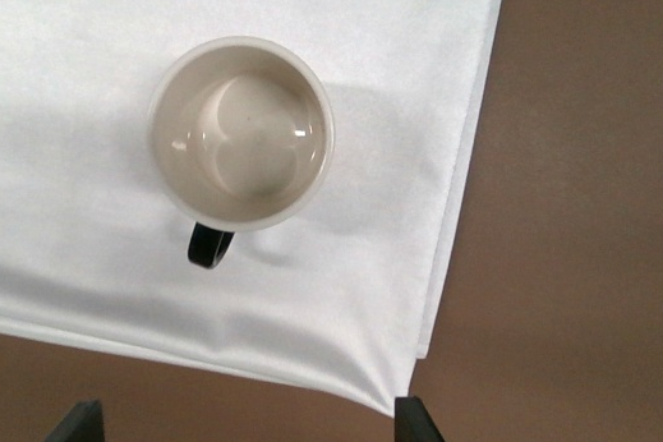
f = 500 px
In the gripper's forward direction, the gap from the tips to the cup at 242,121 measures 17.5 cm.
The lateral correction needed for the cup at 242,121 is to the left.
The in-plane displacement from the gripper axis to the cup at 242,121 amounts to 1.4 cm to the left and 10.8 cm up.
